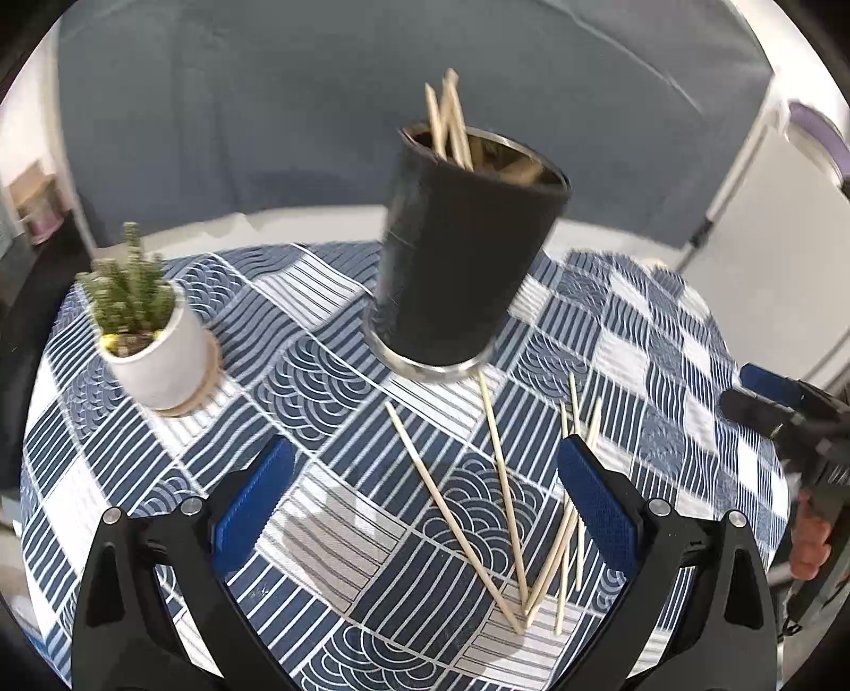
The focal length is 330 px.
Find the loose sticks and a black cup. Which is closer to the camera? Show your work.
Loose sticks: pixel (505, 500), depth ≈ 20.6 cm
Black cup: pixel (456, 265), depth ≈ 17.6 cm
Comparison: 17.6 < 20.6
Closer to the camera: black cup
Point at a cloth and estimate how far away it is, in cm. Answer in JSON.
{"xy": [298, 383], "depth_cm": 22.6}
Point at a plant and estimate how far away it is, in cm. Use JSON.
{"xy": [154, 340], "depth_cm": 14.5}
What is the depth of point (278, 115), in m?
0.244
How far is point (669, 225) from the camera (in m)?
0.532
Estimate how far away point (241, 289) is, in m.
0.261
